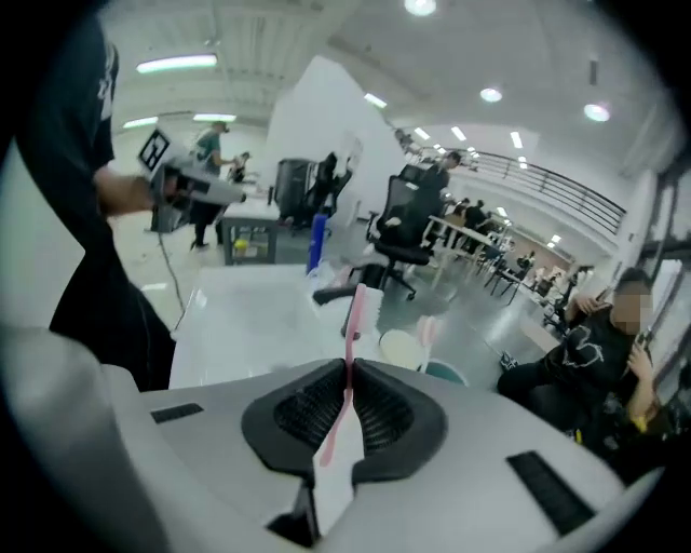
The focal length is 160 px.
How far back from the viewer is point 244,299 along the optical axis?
36.7cm

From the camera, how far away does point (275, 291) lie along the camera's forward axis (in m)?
0.420

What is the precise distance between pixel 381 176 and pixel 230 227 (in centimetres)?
458.7

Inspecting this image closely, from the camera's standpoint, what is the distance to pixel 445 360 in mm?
946

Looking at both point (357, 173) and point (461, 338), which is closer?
point (461, 338)

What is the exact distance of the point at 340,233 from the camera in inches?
114.32

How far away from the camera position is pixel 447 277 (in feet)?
7.866

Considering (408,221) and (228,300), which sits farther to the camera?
(408,221)

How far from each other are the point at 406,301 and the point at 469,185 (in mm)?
6011

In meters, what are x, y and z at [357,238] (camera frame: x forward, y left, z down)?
(2.957, -0.137, -0.773)

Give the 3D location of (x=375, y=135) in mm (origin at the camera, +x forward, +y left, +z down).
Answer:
(3381, -634, -3719)

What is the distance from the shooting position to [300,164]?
7.041ft

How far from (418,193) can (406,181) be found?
162mm

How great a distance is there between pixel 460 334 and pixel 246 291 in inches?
61.08

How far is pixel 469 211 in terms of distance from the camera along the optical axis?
11.722 ft

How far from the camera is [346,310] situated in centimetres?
39.9

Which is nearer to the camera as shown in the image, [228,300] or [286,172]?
[228,300]

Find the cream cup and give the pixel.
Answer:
[400,348]
